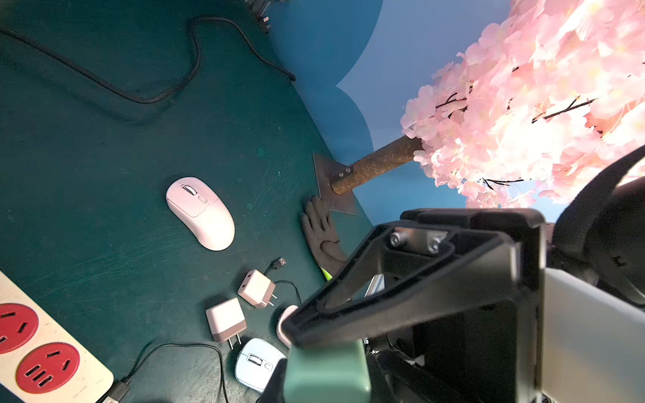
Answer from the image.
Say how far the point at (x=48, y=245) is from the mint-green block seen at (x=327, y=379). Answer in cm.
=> The distance is about 33 centimeters.
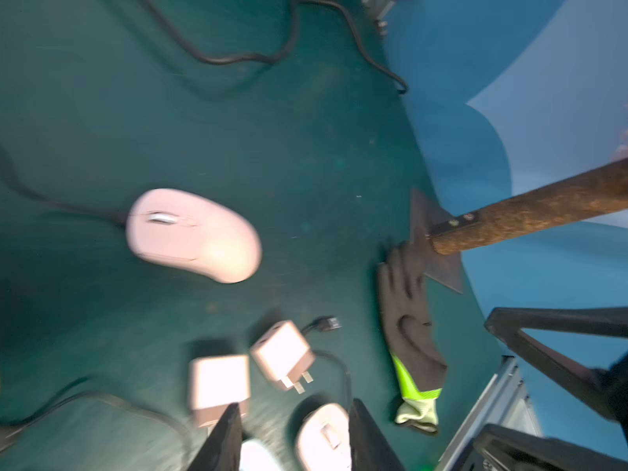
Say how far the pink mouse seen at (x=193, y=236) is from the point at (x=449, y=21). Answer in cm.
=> The distance is about 55 centimeters.
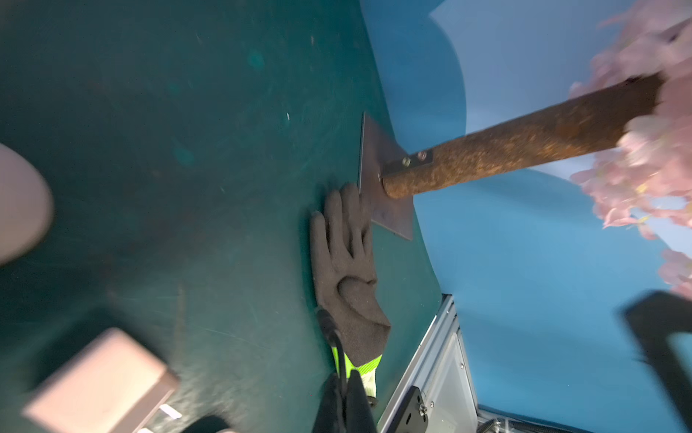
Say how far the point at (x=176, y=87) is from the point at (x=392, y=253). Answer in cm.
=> The distance is about 30 centimeters.
